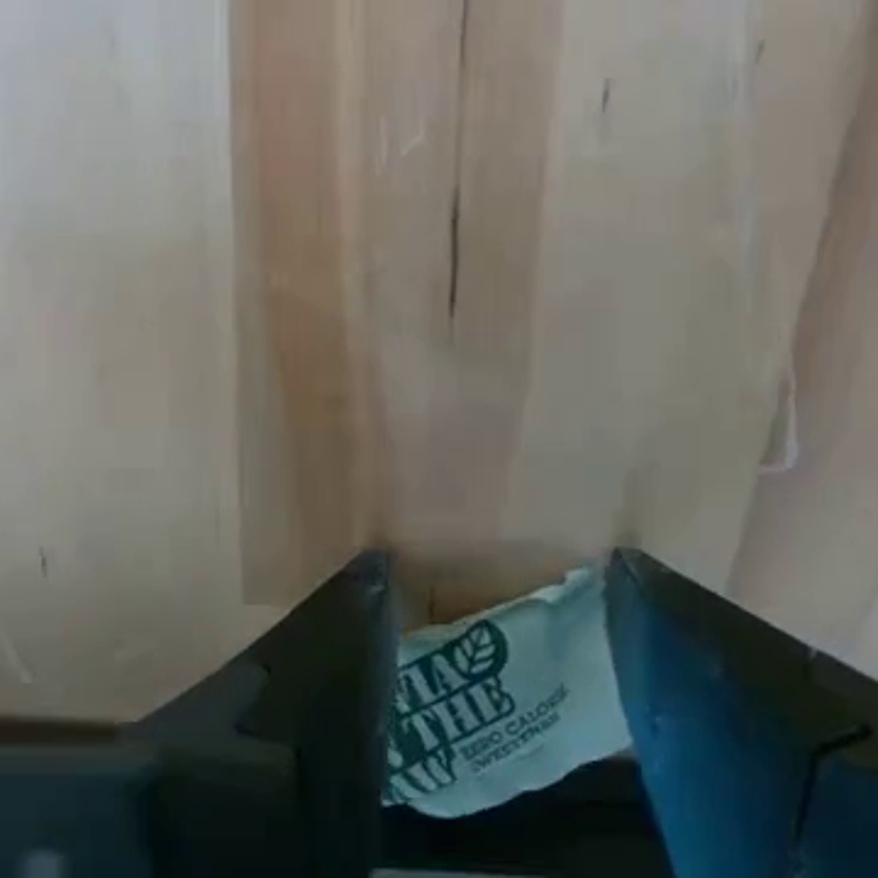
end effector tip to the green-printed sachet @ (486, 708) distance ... 2.3 centimetres
